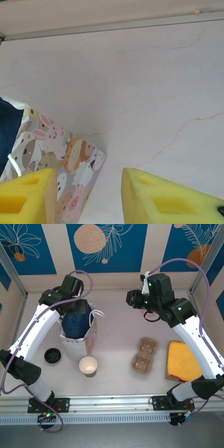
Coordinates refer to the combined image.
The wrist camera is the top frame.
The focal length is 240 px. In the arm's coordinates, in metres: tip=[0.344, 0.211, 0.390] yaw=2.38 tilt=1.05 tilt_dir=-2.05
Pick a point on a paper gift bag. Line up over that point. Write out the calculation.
Paper gift bag: pixel (69, 162)
Spot straight below the gripper: (187, 219)
Error right in the picture ≈ -0.147 m
Error up in the picture ≈ 0.076 m
Picture right, in the arm's axes = (cos(yaw), sin(yaw)) = (cos(2.38), sin(2.38)) = (-0.724, 0.690)
Picture up, in the arm's axes = (-sin(yaw), cos(yaw)) = (-0.690, -0.724)
Move = error right × picture right + error up × picture up = -0.147 × (-0.724, 0.690) + 0.076 × (-0.690, -0.724) = (0.054, -0.156) m
Target = tip + move = (0.344, 0.211) + (0.054, -0.156) = (0.398, 0.055) m
Distance to move = √(0.054² + (-0.156)²) = 0.165 m
Lined up to begin with (within 0.02 m)? 0.165 ≥ 0.02, so no
